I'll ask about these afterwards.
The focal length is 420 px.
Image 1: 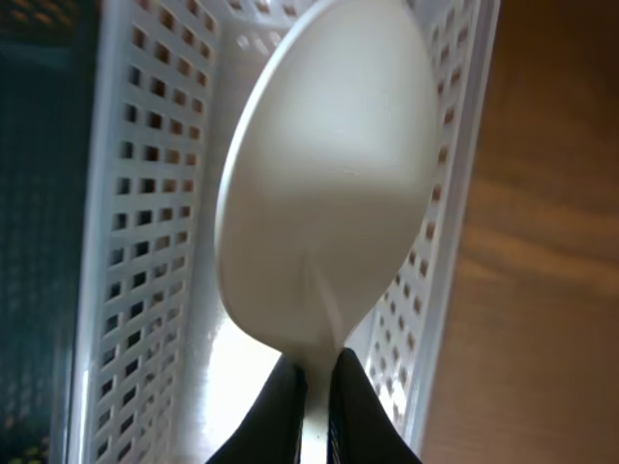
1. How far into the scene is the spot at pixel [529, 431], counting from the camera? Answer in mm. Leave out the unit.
232
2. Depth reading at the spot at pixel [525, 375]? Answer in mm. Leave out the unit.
228
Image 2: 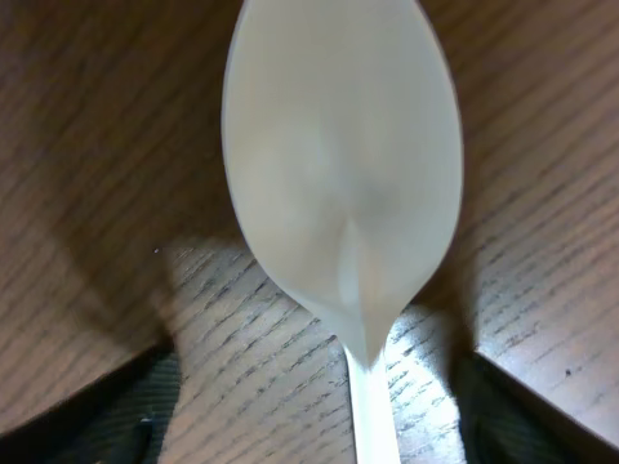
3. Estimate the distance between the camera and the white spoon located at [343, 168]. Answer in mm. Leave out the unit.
74
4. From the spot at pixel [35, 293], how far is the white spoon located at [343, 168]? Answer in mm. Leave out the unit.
71
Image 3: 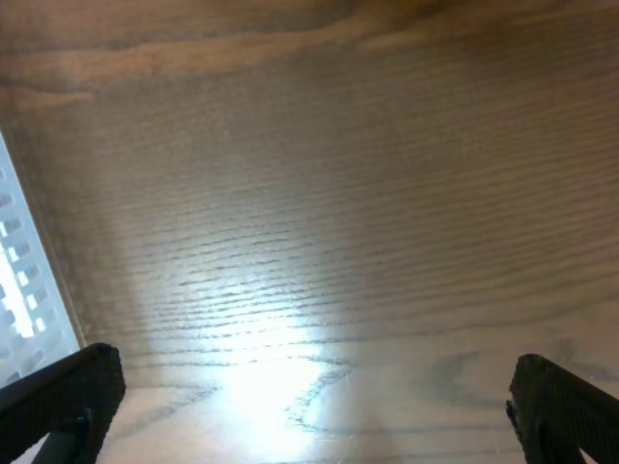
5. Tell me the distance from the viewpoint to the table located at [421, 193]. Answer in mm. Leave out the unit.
228
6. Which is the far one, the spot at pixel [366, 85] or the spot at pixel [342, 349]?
spot at pixel [342, 349]
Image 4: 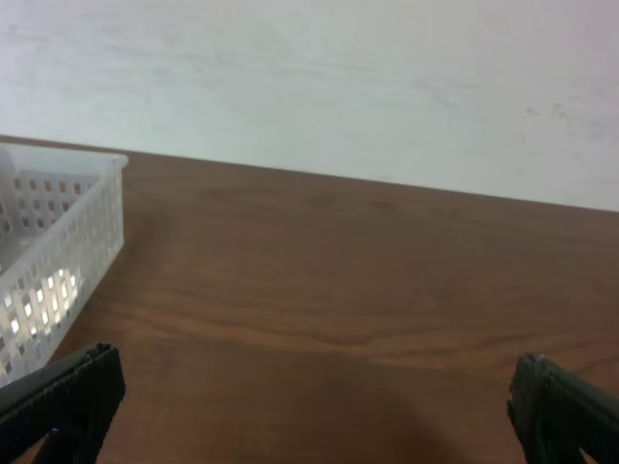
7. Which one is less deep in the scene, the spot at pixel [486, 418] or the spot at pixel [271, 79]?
spot at pixel [486, 418]
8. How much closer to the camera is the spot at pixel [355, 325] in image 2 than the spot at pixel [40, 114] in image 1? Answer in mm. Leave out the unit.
145
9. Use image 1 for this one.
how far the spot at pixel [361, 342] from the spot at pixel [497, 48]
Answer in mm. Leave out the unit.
170
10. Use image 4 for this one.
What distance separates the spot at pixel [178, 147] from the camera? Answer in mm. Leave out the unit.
608
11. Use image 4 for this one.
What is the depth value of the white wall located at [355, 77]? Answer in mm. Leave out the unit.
545
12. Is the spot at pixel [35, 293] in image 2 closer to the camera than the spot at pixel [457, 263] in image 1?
yep
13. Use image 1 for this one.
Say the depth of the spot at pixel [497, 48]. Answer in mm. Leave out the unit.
211
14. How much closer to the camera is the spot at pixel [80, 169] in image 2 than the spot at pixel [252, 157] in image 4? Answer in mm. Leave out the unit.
533
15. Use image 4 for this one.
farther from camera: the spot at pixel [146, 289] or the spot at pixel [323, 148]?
spot at pixel [323, 148]
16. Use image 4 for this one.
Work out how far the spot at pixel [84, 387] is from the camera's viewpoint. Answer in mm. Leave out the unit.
84
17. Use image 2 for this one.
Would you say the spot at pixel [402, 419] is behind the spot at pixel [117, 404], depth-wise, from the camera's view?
yep
